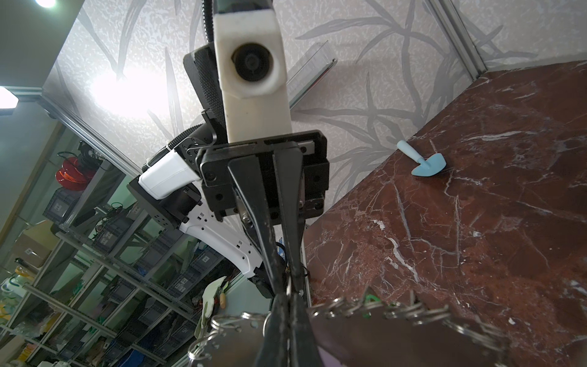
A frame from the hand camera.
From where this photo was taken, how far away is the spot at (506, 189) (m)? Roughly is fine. approximately 0.34 m
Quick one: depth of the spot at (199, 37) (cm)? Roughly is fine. approximately 62 cm
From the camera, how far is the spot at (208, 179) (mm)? approximately 151 mm
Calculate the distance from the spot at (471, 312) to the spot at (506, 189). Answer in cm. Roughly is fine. approximately 20 cm
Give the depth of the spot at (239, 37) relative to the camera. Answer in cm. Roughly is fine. approximately 10 cm
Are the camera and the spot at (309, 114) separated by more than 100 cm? nope
